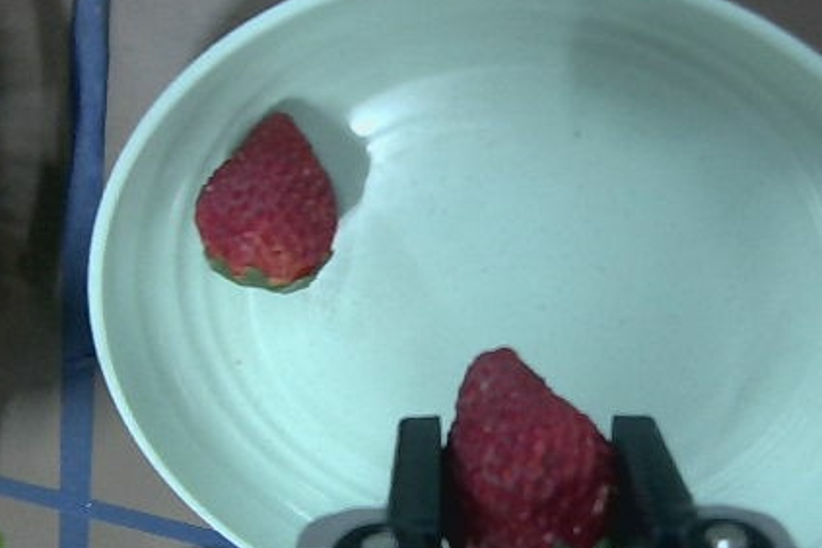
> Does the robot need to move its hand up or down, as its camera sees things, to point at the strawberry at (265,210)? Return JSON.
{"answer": "up"}
